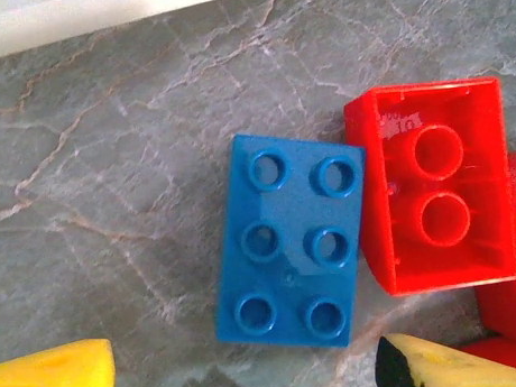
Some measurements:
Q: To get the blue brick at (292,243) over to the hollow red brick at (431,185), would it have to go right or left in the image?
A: right
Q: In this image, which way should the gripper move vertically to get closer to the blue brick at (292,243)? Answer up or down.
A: up
